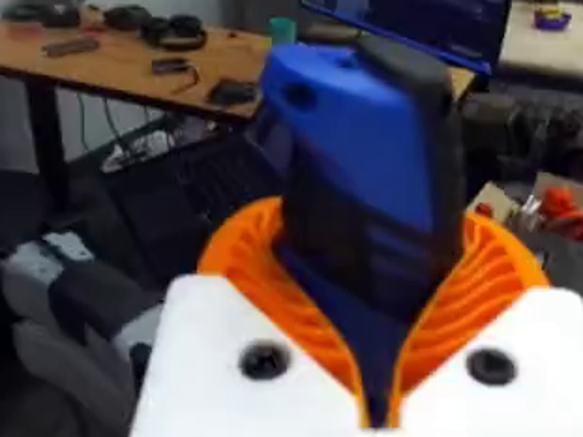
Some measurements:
<question>Point (19,179) is how far from the camera in m?</question>
<answer>2.09</answer>
<question>How far from the camera would you say point (225,32) is in m?</question>
<answer>2.38</answer>
<question>Please identify which of point (17,201) and point (190,201) is nearest the camera.</question>
<answer>point (190,201)</answer>
<question>Looking at this photo, what's the depth of point (186,60) in m?</question>
<answer>2.08</answer>
